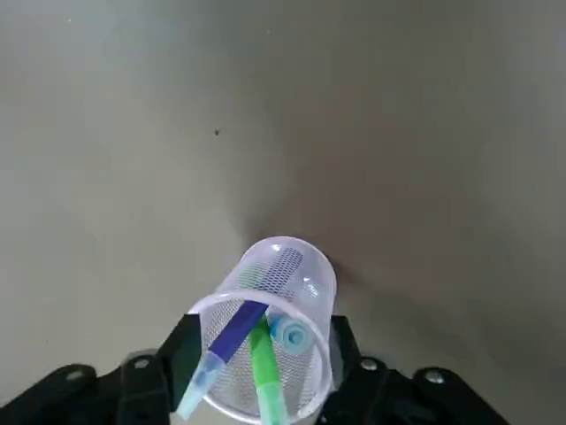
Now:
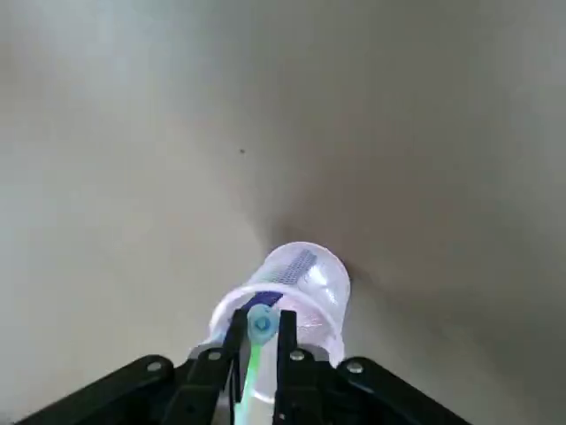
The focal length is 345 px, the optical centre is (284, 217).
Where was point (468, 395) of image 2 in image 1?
hidden
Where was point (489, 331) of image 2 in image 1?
[485, 333]
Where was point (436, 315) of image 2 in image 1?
[429, 316]
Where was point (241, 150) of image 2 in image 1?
[216, 131]
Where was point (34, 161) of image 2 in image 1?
out of view
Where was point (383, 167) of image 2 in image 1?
[374, 155]
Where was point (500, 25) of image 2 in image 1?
out of view
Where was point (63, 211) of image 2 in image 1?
out of view
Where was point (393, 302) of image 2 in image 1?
[382, 302]
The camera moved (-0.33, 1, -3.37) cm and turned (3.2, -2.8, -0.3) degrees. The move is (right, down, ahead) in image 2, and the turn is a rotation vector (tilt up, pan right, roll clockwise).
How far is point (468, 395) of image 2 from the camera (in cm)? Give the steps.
In image 1: hidden, so can't triangulate
Depth by eye ≈ 30.4 cm
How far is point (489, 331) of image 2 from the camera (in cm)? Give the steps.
In image 1: (485, 333)
Lens distortion: small
With the camera's turn undone = (485, 333) rotated by (-3.2, 2.8, 0.3) degrees = (512, 360)
Shift in y = 360 - 331 = 29 px
Pixels from centre = 360 - 217 = 143 px
Depth = (focal length × move down - pixels from centre × move ahead) / shift = (345 × 1 - 143 × (-3.37)) / 29 = (345 - (-481.91)) / 29 = 826.91 / 29 = 28.5 cm
